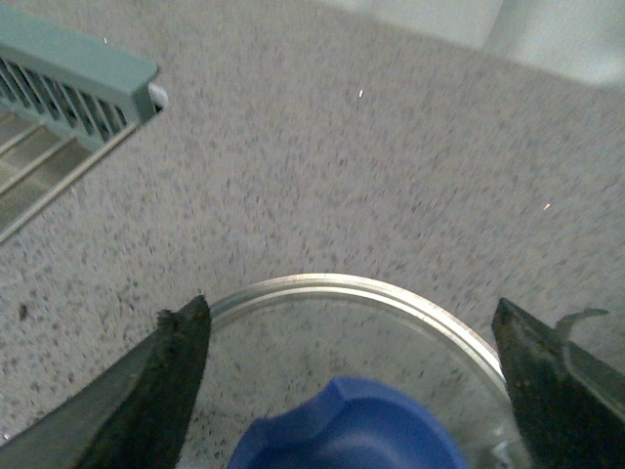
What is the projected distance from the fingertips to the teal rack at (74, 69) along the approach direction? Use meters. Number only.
0.208
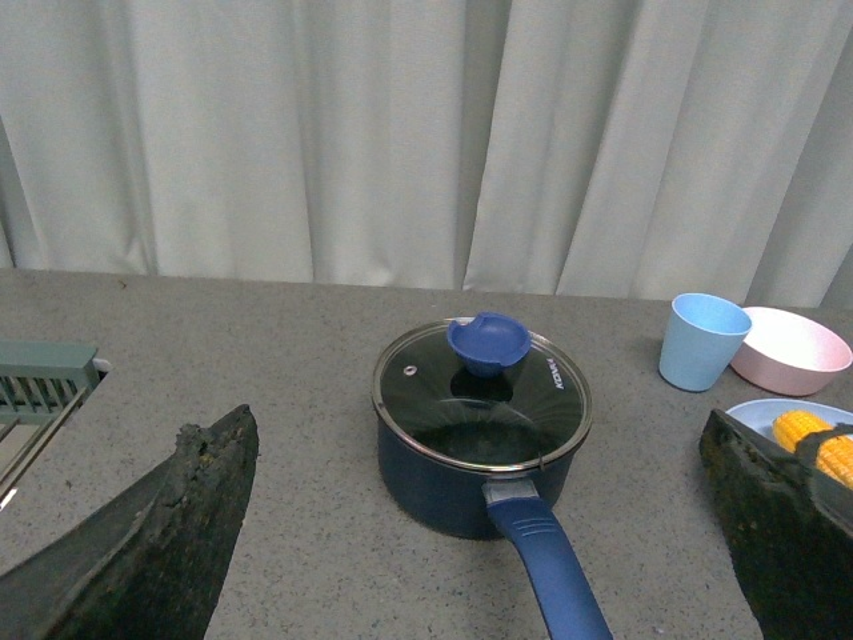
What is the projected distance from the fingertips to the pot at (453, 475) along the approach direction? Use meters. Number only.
0.174
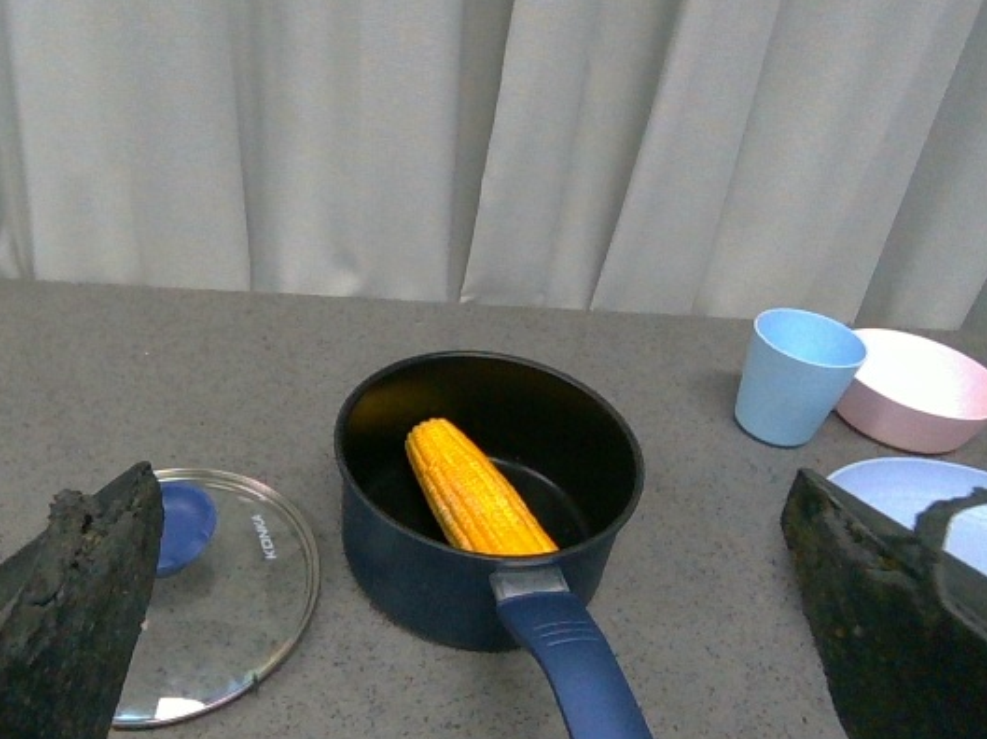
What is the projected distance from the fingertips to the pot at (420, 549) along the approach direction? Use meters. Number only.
0.180
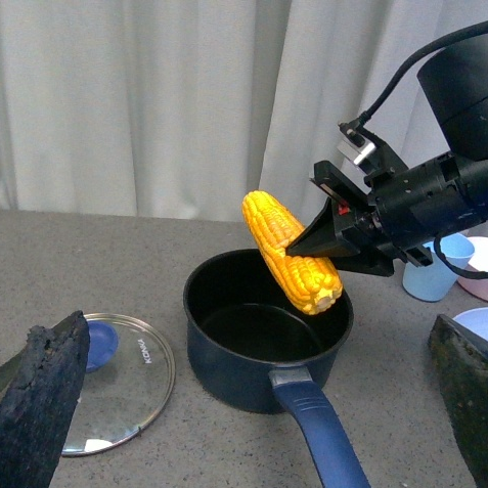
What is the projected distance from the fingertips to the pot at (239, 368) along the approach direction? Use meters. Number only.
0.176
